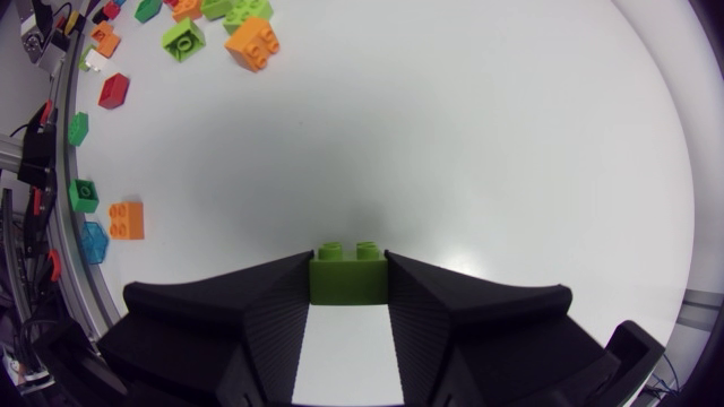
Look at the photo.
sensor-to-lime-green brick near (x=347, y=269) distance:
9.4 centimetres
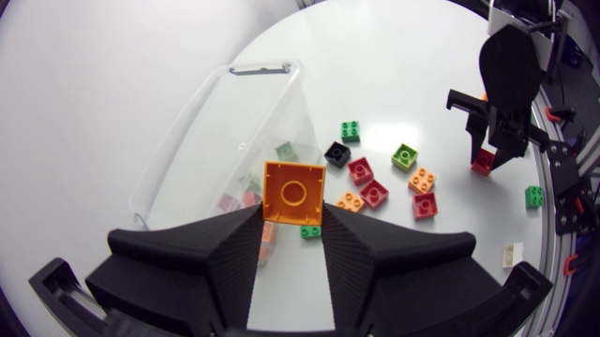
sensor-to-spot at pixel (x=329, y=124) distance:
40.0 centimetres
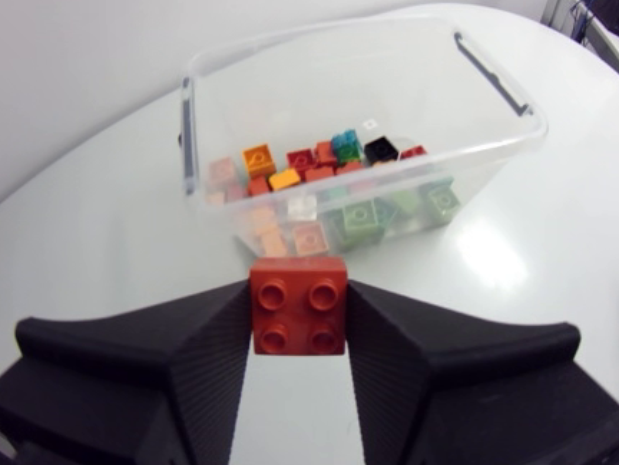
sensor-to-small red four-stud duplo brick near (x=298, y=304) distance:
10.0 centimetres
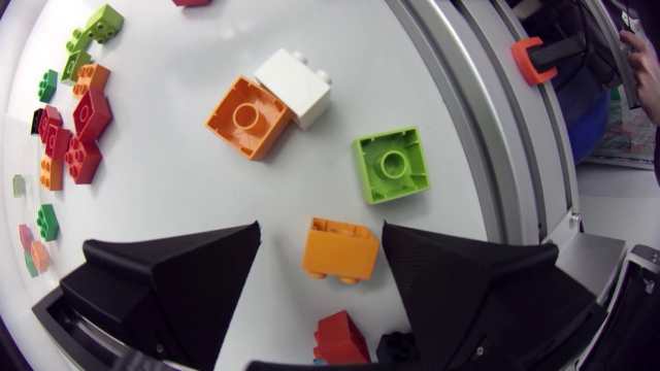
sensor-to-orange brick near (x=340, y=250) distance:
9.5 centimetres
